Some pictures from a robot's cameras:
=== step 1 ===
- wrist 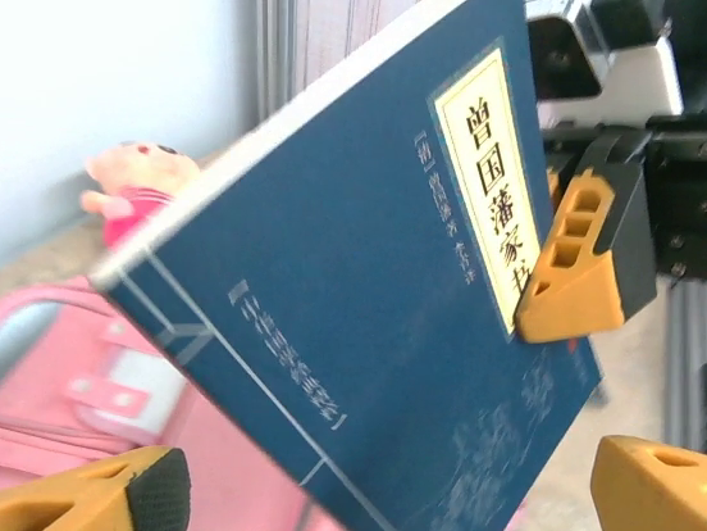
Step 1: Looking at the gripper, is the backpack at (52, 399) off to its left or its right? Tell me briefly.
For the backpack at (52, 399), it's left.
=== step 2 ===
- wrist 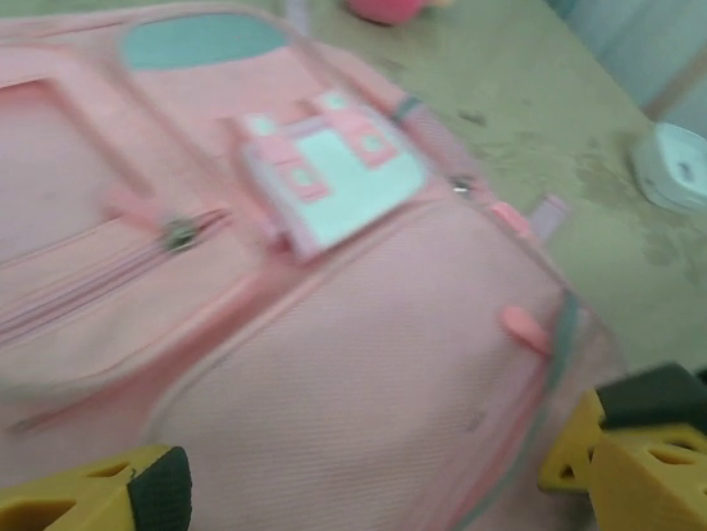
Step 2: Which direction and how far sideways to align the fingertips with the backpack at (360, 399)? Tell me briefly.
Looks like 1.1 cm to the left.
